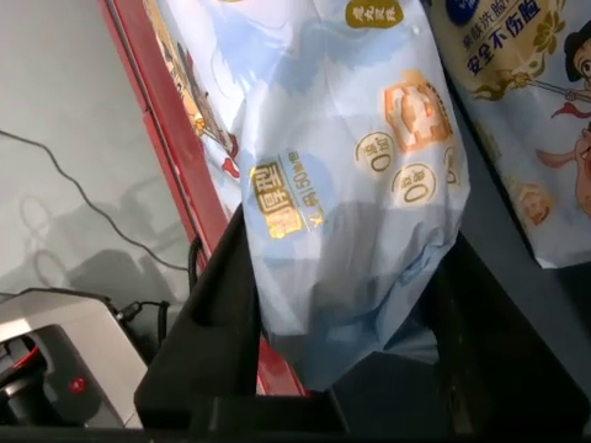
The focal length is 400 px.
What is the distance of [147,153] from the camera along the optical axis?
44.45 inches

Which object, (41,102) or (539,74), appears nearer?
(539,74)

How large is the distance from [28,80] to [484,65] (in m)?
1.307

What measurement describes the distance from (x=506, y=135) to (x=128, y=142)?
1.117 meters

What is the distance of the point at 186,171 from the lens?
0.222m

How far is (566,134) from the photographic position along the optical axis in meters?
0.159

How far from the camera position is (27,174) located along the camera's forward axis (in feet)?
3.562

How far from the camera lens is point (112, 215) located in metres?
1.088

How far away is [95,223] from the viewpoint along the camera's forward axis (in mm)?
1079

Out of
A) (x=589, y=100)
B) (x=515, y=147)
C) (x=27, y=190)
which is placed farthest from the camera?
(x=27, y=190)

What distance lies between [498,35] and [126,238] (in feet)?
3.485

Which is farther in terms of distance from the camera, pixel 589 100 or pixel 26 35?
pixel 26 35

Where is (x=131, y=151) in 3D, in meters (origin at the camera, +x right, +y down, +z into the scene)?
(-0.458, -0.193, 1.127)

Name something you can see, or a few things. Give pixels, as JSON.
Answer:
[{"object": "pack", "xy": [341, 185]}]

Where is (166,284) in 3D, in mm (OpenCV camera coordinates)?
(-338, 167, 1064)

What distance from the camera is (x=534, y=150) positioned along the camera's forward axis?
0.564ft

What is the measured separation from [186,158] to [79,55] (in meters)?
1.185

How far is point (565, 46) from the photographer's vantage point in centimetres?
15.0
